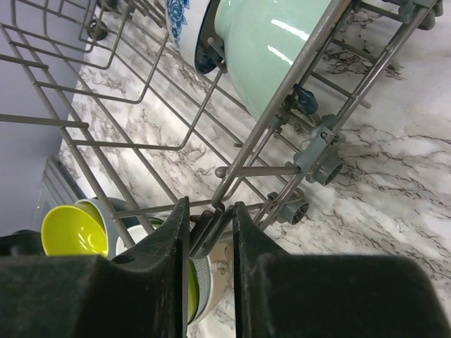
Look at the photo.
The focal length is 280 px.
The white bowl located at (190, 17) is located 12.6 centimetres from the end effector's fingertips.
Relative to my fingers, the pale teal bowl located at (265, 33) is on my right.
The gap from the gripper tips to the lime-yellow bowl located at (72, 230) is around 32.5 centimetres.
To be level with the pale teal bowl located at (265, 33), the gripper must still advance 6.5 centimetres.
